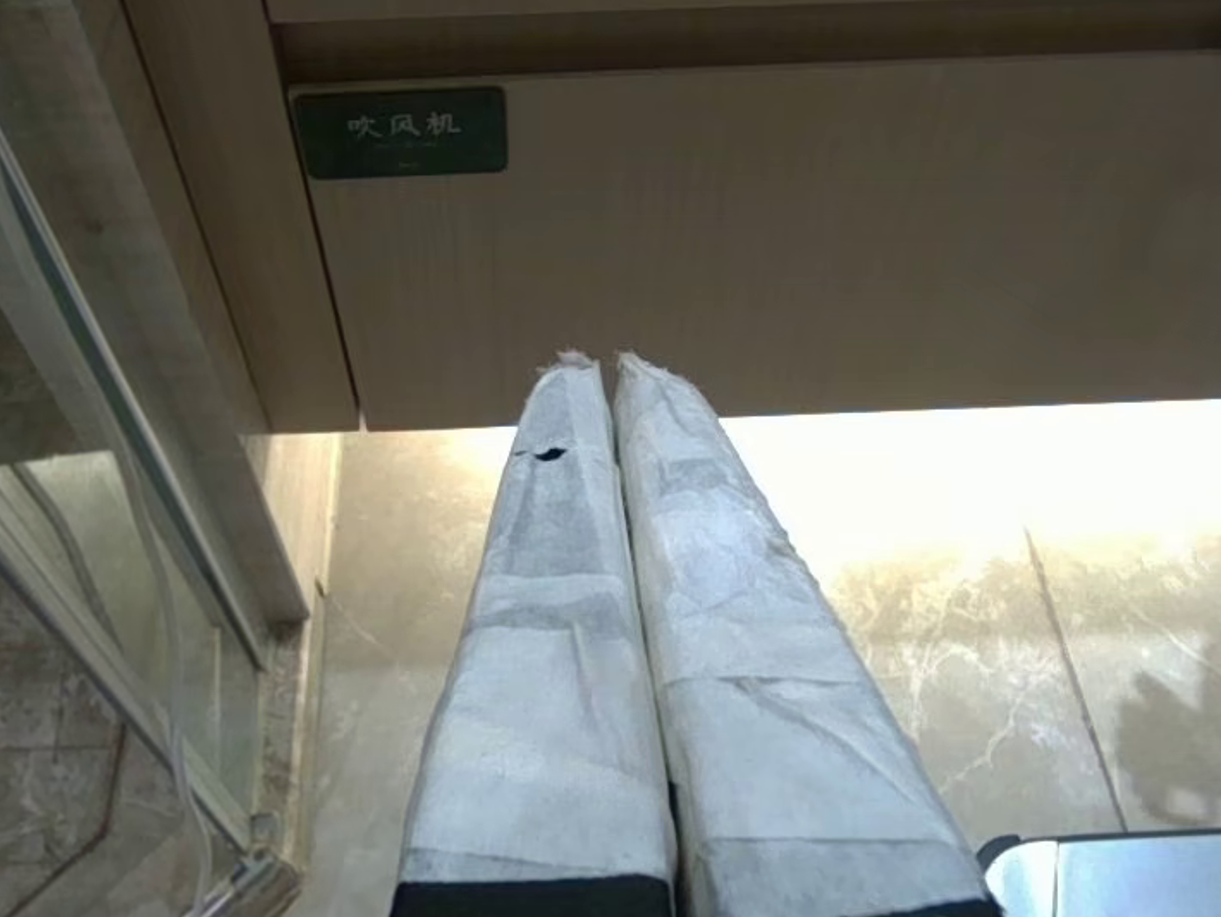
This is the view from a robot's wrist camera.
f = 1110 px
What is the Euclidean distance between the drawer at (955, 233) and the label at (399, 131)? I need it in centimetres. 31.1 centimetres
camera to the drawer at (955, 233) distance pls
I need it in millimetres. 615 millimetres
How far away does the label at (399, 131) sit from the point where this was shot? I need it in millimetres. 550 millimetres
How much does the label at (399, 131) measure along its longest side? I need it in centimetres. 10.4 centimetres
